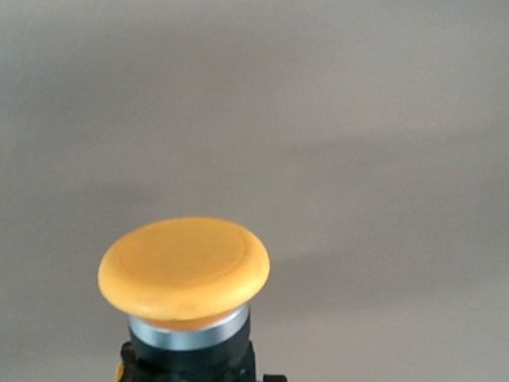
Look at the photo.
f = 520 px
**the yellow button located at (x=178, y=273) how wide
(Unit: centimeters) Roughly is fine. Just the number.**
4

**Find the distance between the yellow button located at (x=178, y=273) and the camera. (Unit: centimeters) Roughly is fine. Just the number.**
11

